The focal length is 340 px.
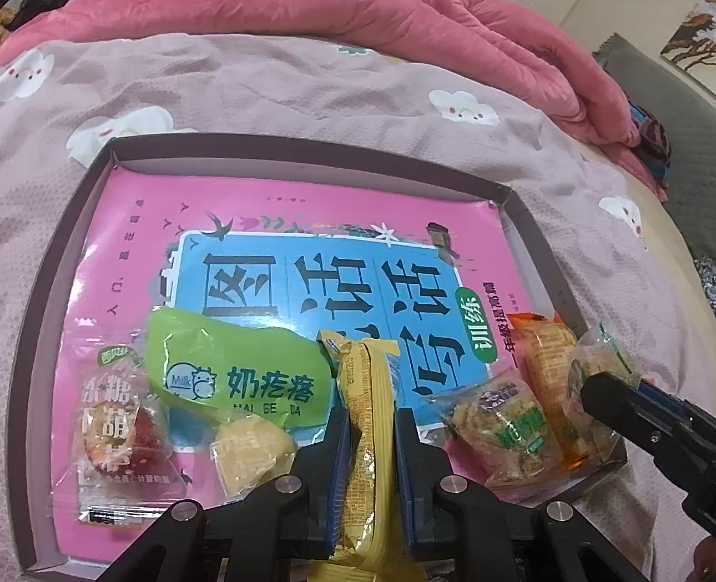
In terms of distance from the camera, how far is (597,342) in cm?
12.7

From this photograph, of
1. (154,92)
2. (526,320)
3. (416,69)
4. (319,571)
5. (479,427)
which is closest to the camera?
(319,571)

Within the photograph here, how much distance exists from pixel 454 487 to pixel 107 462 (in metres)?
0.107

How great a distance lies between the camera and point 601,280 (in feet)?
0.914

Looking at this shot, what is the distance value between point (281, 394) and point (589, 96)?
1.055 metres

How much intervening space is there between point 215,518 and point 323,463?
3.3 centimetres

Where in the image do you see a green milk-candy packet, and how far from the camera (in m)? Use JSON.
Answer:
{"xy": [232, 372], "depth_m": 0.116}

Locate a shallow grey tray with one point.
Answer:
[38,305]

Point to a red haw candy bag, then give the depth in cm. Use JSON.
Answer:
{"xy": [110, 433], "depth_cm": 8.3}

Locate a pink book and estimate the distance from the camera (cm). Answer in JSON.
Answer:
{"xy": [299, 216], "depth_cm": 20.2}

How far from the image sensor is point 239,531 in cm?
5.6

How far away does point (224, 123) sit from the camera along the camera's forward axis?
23.9 centimetres

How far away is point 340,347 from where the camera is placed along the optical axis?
140mm

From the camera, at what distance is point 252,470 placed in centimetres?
9.3

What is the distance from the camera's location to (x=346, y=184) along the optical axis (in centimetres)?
22.9

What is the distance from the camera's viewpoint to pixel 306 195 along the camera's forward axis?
0.214m

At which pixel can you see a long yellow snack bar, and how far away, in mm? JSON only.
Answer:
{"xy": [368, 450], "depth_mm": 99}

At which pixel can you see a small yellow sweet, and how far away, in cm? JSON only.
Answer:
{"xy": [249, 450], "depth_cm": 9.7}

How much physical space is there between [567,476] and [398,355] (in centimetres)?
11.9

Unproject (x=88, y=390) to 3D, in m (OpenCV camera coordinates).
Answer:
(-0.094, 0.030, 0.087)

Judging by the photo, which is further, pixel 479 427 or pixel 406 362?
pixel 406 362

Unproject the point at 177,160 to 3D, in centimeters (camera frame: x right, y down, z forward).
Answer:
(-11.4, -8.5, 18.5)

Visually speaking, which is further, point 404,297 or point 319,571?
point 404,297
